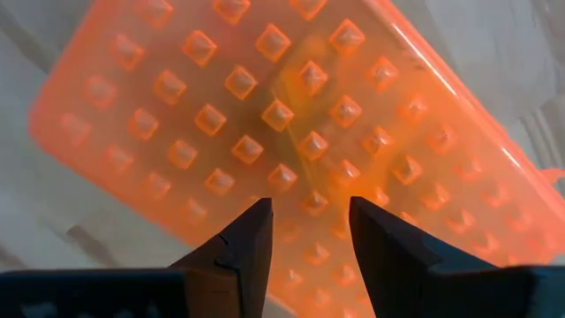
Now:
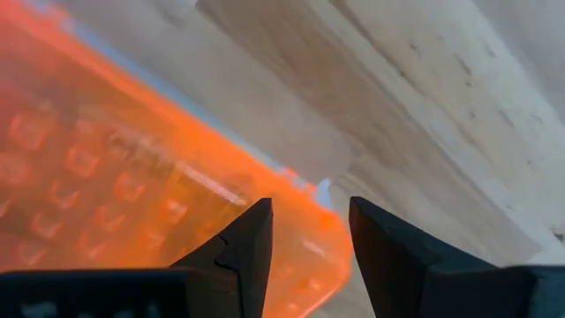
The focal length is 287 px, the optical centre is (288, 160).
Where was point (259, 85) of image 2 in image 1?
out of view
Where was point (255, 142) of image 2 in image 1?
[471, 50]
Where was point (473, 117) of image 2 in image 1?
out of view
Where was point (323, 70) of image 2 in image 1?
out of view
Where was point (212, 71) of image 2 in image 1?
out of view
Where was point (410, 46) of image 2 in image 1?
out of view
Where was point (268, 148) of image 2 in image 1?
[480, 62]
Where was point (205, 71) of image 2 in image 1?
out of view
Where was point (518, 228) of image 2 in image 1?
out of view
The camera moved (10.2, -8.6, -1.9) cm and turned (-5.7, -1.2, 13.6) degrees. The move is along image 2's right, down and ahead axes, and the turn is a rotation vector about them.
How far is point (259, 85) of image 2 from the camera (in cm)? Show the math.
In image 1: out of view, so can't triangulate
Depth by eye ≈ 14.9 cm
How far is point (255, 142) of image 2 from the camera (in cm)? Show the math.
In image 1: (471, 50)
Lens distortion: small
With the camera's turn undone = (471, 50) rotated by (5.7, 1.2, -13.6) degrees = (453, -30)
Parallax in x = 453 - 255 = 198 px
Pixels from centre = 453 - 288 = 165 px
Depth = (focal length · move right - pixels from centre · move ahead) / parallax = (287 · 10.2 - 165 · (-1.9)) / 198 = (2927.4 - (-313.5)) / 198 = 3240.9 / 198 = 16.4 cm
